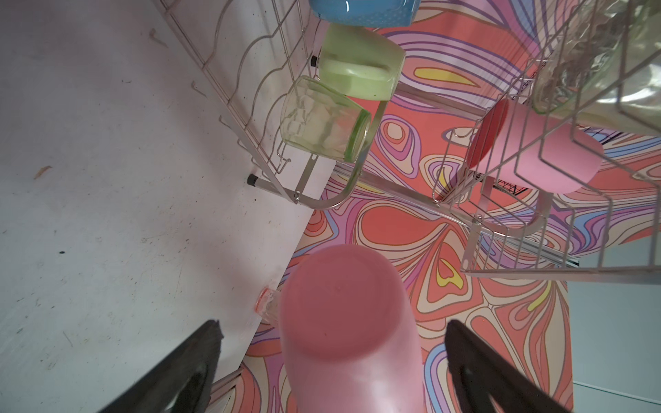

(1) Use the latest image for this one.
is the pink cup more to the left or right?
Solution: Right
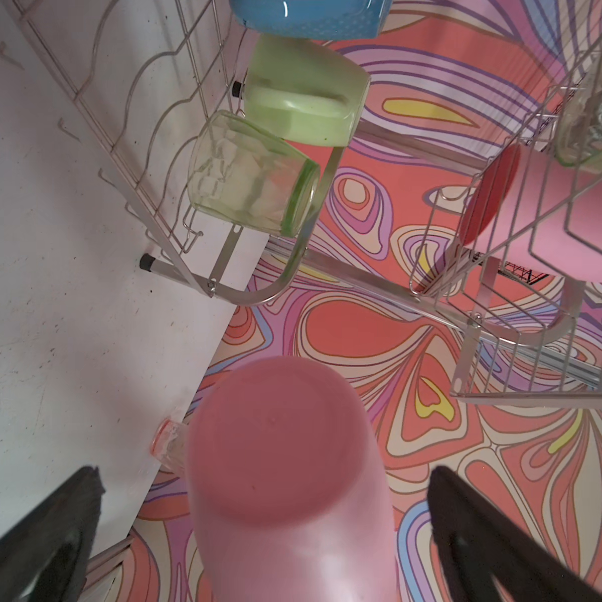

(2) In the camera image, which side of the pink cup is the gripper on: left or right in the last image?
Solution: Left
